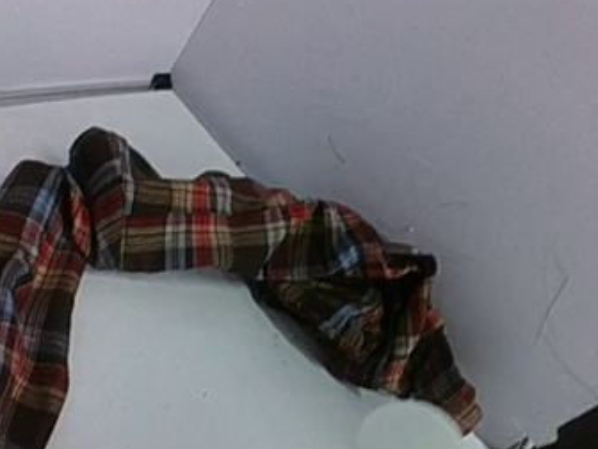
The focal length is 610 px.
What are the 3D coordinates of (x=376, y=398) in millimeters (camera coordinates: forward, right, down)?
(665, 86, 197)

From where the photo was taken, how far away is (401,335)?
2.150ft

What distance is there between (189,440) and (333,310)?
21.5cm

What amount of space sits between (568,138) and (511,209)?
108 millimetres

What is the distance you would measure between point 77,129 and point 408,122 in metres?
0.406

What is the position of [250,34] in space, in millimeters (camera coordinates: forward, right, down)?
(834, -74, -268)

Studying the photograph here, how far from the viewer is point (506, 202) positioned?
670mm

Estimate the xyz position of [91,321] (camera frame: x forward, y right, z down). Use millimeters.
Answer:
(536, -194, 86)

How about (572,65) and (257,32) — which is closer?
(572,65)

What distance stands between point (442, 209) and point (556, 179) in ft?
0.477

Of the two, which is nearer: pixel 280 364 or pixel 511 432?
pixel 280 364

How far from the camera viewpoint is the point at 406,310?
2.167 feet

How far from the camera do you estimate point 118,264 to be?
0.566 metres

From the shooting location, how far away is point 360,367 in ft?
2.142

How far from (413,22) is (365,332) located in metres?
0.371

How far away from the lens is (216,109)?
891 mm

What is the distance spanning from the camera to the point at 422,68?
2.295 ft

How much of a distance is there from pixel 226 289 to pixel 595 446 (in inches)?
22.21

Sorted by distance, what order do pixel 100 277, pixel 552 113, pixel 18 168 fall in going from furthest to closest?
pixel 552 113 → pixel 100 277 → pixel 18 168

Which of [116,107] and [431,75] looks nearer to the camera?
[431,75]

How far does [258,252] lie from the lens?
633 millimetres

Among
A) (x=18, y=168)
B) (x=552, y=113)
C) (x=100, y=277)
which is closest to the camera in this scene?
(x=18, y=168)

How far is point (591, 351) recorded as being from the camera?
637 mm
